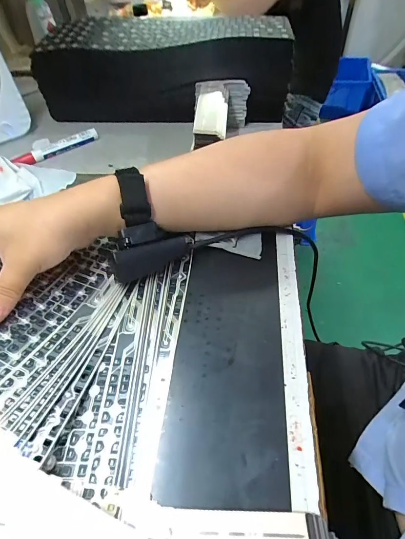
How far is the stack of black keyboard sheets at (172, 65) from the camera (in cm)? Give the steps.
Opposite edges: (31, 68), (290, 68)
Actual size across the line of sight ≈ 40.6 cm
Apparent size = 290 − 31 = 259 px
Focal length ≈ 320 px
Distance from the camera = focal length × actual size ÷ apparent size = 320 × 40.6 ÷ 259 = 50.2 cm
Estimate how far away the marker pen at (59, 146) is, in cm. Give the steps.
Opposite edges: (14, 163), (96, 131)
Actual size across the line of sight ≈ 13.0 cm
Apparent size = √((96 − 14)² + (163 − 131)²) = 88 px
Distance from the camera = focal length × actual size ÷ apparent size = 320 × 13.0 ÷ 88 = 47.3 cm
